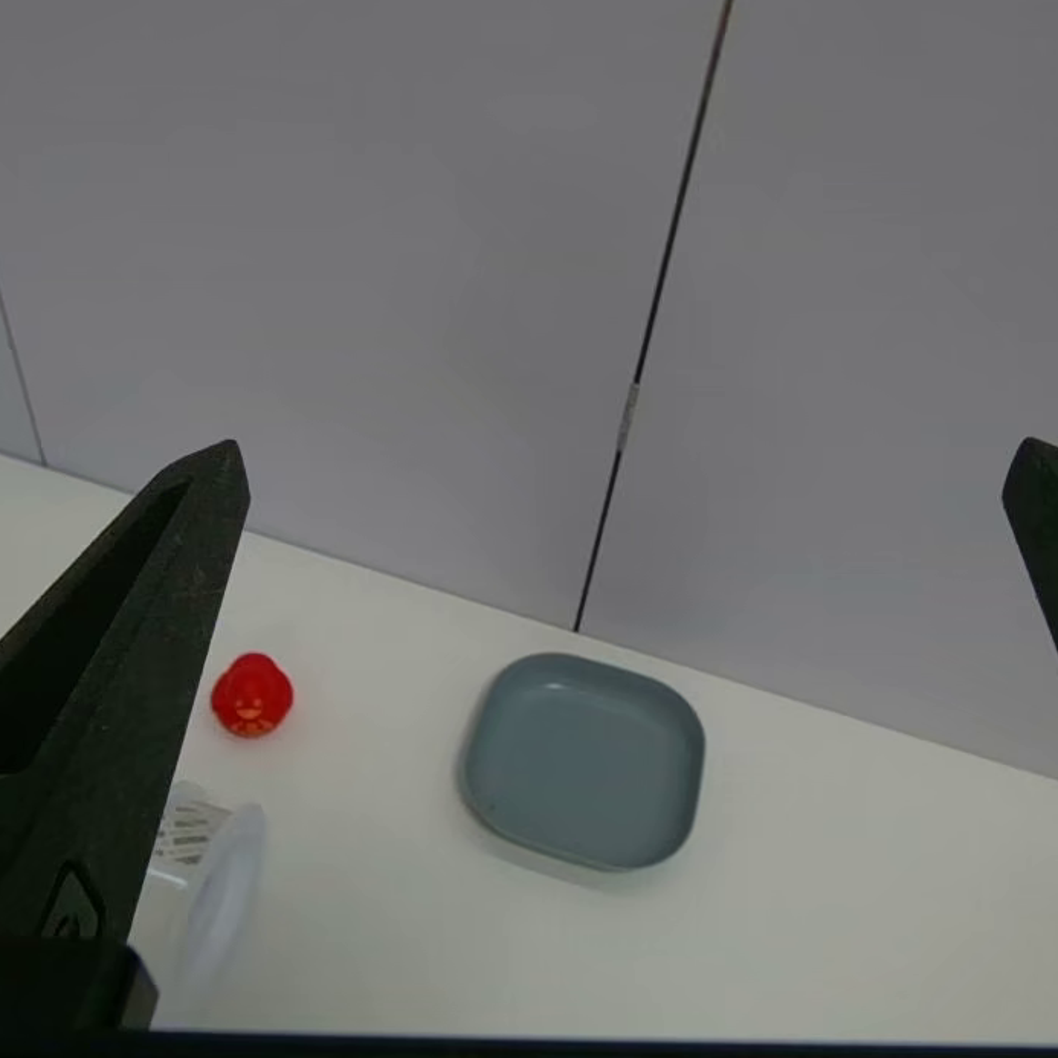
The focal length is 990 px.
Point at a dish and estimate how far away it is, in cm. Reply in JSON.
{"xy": [583, 761], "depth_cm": 60.1}
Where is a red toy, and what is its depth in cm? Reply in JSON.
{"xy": [252, 693], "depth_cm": 57.2}
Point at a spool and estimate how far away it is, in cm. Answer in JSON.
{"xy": [208, 883], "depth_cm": 43.2}
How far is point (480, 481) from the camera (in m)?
0.62
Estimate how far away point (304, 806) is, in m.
0.56
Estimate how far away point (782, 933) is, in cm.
53.9
